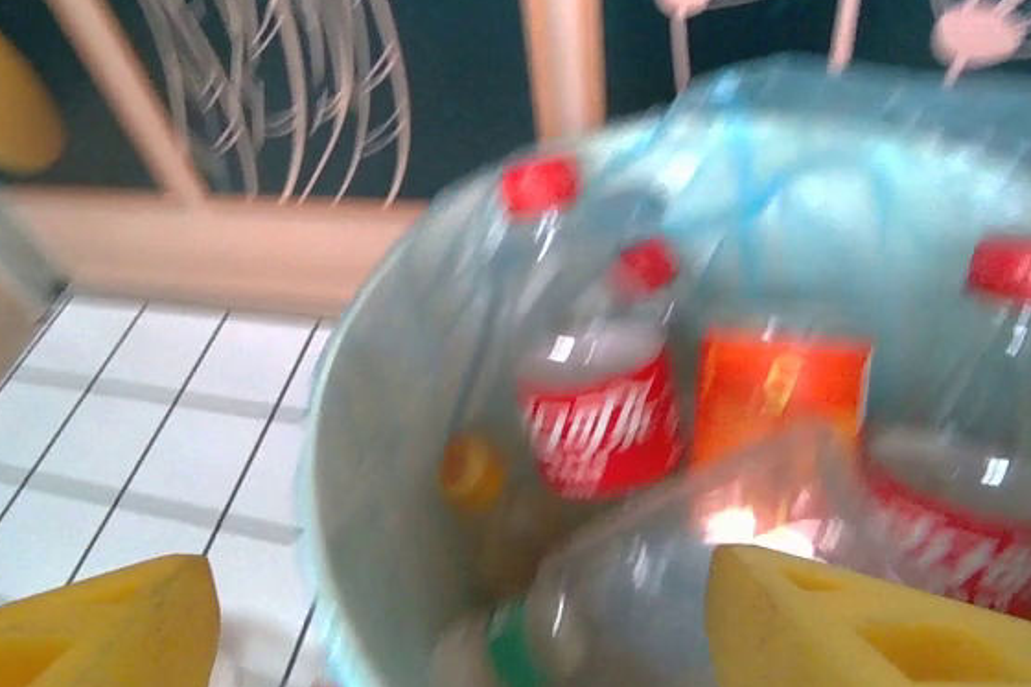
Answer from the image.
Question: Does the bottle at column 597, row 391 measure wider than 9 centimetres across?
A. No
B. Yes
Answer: A

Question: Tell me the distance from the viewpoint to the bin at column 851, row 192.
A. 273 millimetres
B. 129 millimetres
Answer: A

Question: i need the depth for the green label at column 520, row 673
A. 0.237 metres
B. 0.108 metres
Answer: A

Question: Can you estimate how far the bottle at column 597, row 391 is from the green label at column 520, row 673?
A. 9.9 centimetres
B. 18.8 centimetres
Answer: A

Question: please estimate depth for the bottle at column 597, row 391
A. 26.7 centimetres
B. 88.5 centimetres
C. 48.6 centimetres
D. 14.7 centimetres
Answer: A

